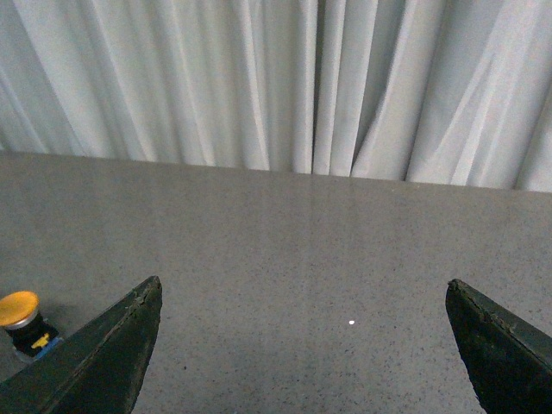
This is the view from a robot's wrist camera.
**Question:** Report the distance the yellow button lies ahead of the fingertips along the gripper's heading.
**Answer:** 15.0 cm

**Question:** sideways + vertical offset from gripper axis to the yellow button
**Answer:** Left: 24.5 cm / down: 16.2 cm

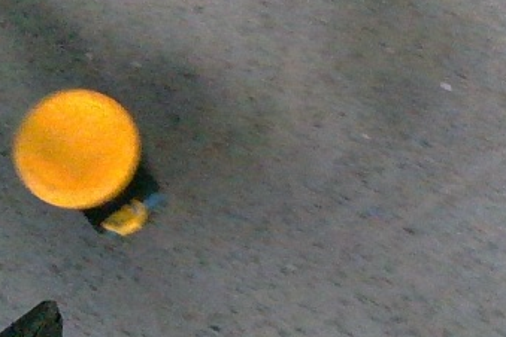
**Question:** Report the distance the orange-yellow dome-capped push button lies ahead of the fingertips along the gripper's heading.
**Answer:** 8.6 cm

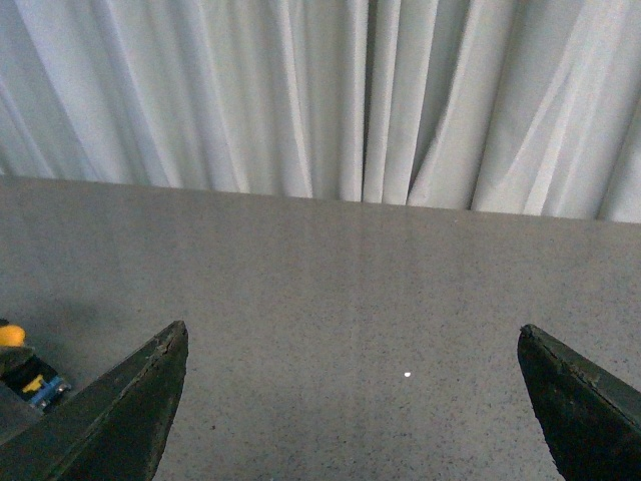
**Question:** Report the distance the orange-yellow dome-capped push button lies ahead of the fingertips along the gripper's heading.
**Answer:** 16.6 cm

